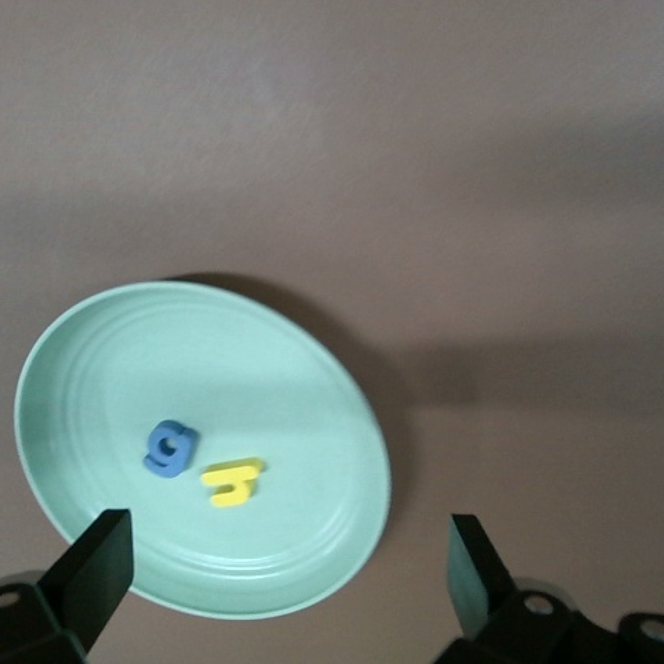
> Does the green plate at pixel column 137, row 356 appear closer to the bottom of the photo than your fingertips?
No.
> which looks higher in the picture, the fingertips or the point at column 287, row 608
The fingertips.
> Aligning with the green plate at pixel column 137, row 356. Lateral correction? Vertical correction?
Left: 0.088 m, up: 0.042 m.
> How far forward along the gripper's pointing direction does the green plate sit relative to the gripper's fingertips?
0.119 m.
